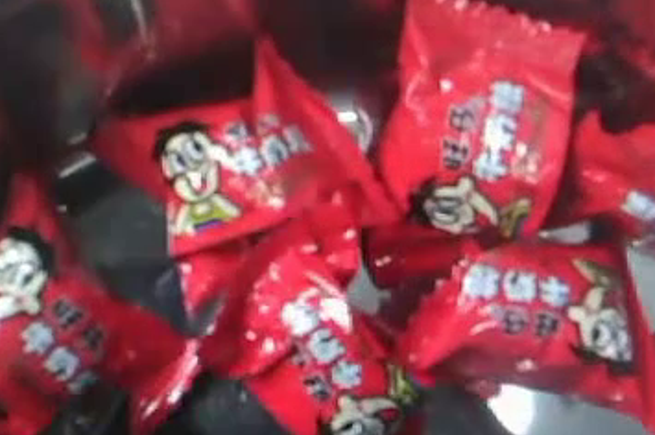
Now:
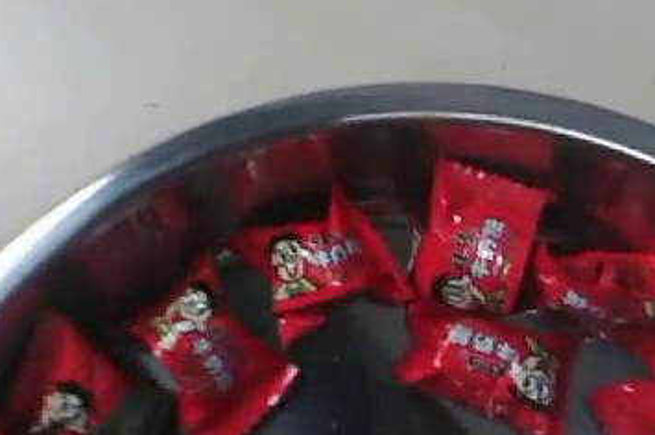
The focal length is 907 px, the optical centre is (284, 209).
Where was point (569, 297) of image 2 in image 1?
[631, 202]
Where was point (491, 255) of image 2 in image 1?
[508, 141]
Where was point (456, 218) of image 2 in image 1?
[445, 84]
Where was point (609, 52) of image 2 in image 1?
out of view
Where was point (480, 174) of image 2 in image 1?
[478, 8]
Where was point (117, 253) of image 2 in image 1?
out of view
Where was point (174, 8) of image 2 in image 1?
out of view
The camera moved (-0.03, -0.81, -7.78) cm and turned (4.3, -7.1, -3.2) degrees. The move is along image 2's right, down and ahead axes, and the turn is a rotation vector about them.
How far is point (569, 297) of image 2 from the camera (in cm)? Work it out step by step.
Same point in image 1: (631, 202)
Lens distortion: small
With the camera's turn undone = (631, 202) rotated by (-4.3, 7.1, 3.2) degrees = (766, 296)
Shift in x = 766 - 569 = 197 px
Pixels from centre = 766 - 284 = 482 px
Depth = (focal length * move right - pixels from centre * move ahead) / shift = (907 * (-0.03) - 482 * (-7.78)) / 197 = (-27.21 - (-3749.96)) / 197 = 3722.75 / 197 = 18.9 cm
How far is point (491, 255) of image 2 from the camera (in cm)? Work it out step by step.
Same point in image 1: (508, 141)
Lens distortion: small
With the camera's turn undone = (508, 141) rotated by (-4.3, 7.1, 3.2) degrees = (633, 224)
Shift in x = 633 - 491 = 142 px
Pixels from centre = 633 - 284 = 349 px
Depth = (focal length * move right - pixels from centre * move ahead) / shift = (907 * (-0.03) - 349 * (-7.78)) / 142 = (-27.21 - (-2715.22)) / 142 = 2688.01 / 142 = 18.9 cm
